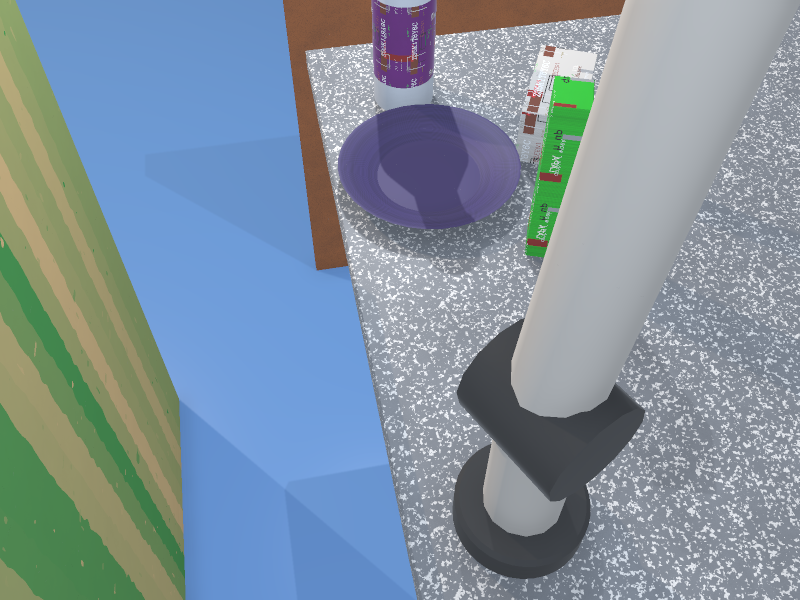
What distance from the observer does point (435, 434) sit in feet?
2.442

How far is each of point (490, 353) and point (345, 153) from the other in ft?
1.567

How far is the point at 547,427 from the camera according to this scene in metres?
0.507

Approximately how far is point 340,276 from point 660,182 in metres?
1.596

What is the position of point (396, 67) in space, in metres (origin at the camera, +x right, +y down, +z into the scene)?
(-0.004, -0.280, 0.972)

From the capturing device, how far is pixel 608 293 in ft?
1.381

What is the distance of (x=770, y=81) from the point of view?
1069 millimetres

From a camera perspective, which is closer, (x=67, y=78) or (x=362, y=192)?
(x=362, y=192)

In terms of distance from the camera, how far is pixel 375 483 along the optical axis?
1609mm

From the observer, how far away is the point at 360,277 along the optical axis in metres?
0.860

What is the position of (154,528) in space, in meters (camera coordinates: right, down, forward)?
(-0.396, 0.369, 1.304)

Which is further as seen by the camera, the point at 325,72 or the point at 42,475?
the point at 325,72

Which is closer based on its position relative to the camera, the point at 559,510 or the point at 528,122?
the point at 559,510

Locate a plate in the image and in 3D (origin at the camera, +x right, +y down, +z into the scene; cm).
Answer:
(429, 166), at (3.5, -15.9, 96.1)

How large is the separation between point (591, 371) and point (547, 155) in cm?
34.7

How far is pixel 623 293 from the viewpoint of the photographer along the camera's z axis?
41.9 centimetres

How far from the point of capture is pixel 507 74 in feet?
3.535

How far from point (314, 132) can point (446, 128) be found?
0.681 meters
